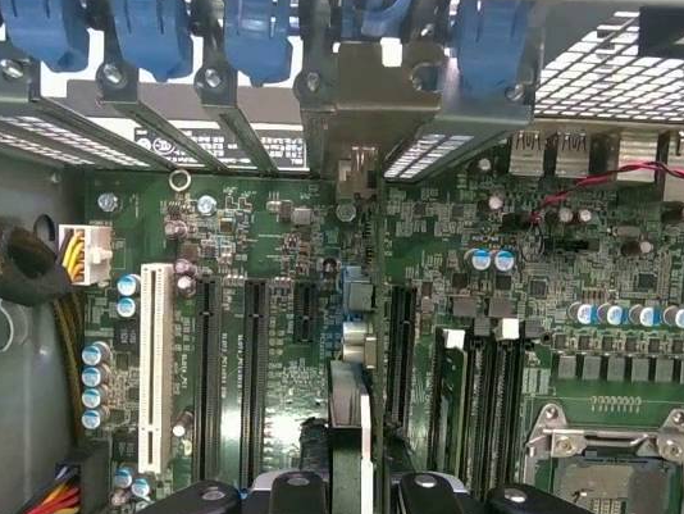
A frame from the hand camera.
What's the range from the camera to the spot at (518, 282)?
about 21.6 centimeters
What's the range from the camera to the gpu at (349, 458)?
about 12.7 centimeters
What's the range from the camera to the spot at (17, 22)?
about 8.8 centimeters
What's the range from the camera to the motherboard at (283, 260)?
about 21.2 centimeters
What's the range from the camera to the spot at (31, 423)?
about 18.4 centimeters
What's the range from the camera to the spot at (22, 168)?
about 17.6 centimeters
